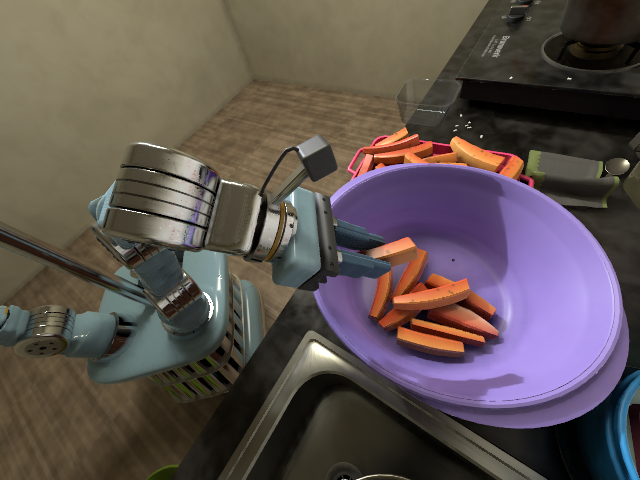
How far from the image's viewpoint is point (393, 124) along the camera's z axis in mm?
1966

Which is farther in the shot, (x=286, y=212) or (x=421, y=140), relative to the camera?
(x=421, y=140)

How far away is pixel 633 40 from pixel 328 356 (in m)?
0.847

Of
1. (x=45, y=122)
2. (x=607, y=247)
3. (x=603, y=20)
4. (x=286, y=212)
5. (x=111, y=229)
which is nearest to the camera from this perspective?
(x=111, y=229)

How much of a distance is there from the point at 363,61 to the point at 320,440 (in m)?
2.369

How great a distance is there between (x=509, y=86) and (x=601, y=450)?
697mm

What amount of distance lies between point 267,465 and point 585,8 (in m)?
1.043

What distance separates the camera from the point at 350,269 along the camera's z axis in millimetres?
281

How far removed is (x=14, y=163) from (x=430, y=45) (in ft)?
9.043

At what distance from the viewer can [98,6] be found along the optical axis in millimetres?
1671

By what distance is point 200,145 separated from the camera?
2357mm

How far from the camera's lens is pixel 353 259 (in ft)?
0.896

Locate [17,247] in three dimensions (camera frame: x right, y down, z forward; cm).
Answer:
(-67.1, 1.7, 57.5)

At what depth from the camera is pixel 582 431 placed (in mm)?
317

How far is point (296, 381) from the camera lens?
0.431 metres

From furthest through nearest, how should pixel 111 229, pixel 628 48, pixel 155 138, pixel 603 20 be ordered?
pixel 155 138
pixel 628 48
pixel 603 20
pixel 111 229

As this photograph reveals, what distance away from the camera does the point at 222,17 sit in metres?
2.320

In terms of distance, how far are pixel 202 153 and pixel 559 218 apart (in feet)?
8.113

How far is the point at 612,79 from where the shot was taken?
53.3 centimetres

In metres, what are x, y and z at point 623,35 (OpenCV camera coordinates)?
(0.591, -0.398, 0.505)

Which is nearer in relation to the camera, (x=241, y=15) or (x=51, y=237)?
(x=51, y=237)

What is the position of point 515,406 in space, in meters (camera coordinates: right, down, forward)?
(0.193, 0.164, 0.256)

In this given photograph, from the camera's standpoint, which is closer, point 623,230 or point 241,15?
point 623,230
